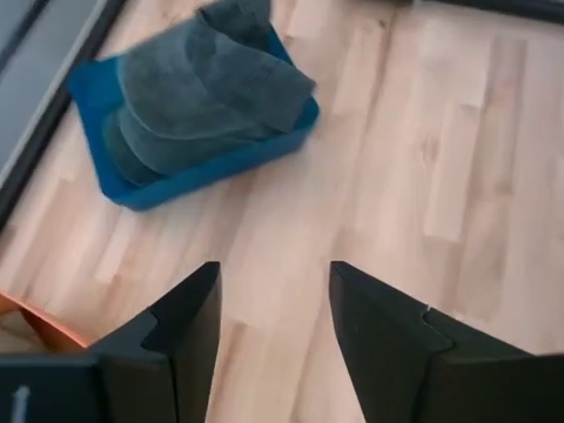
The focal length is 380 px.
Along the gripper's pointing direction, would the gray caps at (206,87) lie beyond a 70 centimetres advance?
Answer:
Nope
For alignment with the blue bin at (206,181), what lateral step should the arm take?
Answer:
Left 5.5 centimetres
Is the target, the gray caps at (206,87), left or right of where the fingers are?
Answer:
Left
up or down, tool frame, gripper line to the gray caps at (206,87), how far
Answer:
Up 4.6 centimetres
